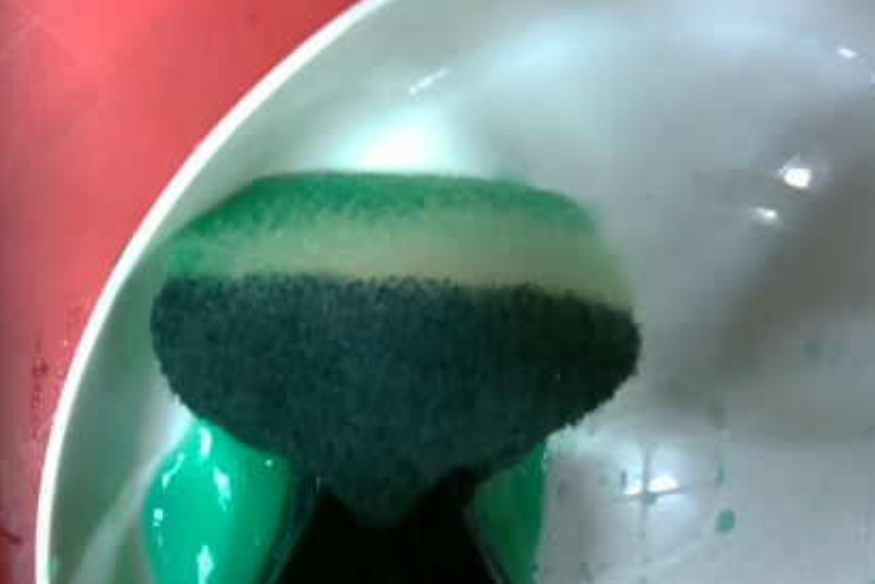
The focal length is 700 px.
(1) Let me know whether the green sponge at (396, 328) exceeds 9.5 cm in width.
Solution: No
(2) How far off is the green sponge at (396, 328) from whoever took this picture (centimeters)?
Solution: Maybe 8.4 cm.
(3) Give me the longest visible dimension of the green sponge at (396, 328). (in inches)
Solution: It comes to about 2.3 in.
